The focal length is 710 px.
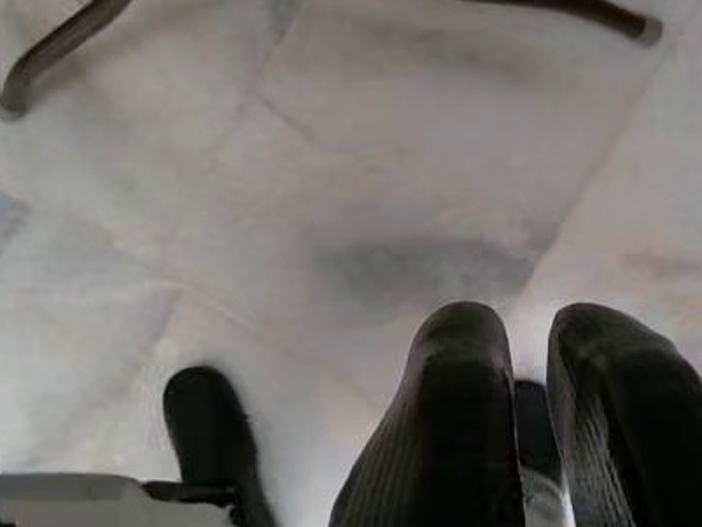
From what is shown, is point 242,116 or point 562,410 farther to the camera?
point 242,116

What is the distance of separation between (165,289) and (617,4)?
0.51m

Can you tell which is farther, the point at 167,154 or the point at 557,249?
the point at 167,154

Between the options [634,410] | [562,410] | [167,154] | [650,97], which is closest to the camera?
[634,410]

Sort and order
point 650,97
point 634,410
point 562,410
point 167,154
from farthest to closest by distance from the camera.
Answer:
point 167,154, point 650,97, point 562,410, point 634,410

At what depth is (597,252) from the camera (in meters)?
0.63

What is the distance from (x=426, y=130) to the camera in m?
0.67

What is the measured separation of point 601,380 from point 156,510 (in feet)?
1.61

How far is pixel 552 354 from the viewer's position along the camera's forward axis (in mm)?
94

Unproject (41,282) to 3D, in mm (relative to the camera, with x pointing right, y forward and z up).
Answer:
(-305, 731, -20)

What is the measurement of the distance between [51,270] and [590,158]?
536 mm

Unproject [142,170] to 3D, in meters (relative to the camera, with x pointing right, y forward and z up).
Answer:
(-0.204, 0.721, 0.091)

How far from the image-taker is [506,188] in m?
0.65

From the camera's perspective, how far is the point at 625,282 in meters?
0.63

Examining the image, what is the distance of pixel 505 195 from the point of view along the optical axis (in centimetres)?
65.2

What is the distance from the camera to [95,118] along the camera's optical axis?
0.74 metres

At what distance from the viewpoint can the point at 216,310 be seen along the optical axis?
0.69 meters

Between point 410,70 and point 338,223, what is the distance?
6.39 inches

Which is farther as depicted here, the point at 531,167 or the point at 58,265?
the point at 58,265

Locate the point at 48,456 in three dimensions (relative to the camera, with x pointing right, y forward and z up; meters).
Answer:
(-0.292, 0.713, -0.188)

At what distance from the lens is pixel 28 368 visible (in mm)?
725

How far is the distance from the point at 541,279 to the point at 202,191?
1.108ft

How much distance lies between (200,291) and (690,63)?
20.19 inches
